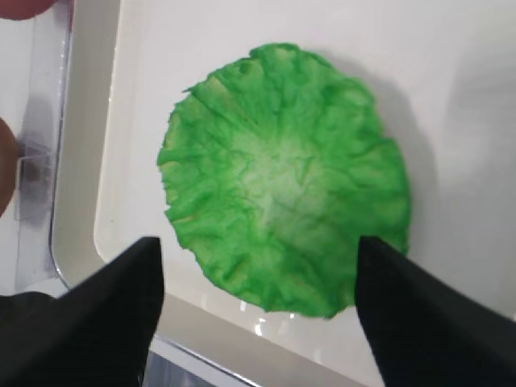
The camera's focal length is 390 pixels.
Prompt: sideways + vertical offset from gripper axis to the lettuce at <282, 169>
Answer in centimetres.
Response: right 1.1 cm, then up 1.0 cm

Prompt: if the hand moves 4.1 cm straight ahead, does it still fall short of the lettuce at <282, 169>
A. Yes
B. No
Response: A

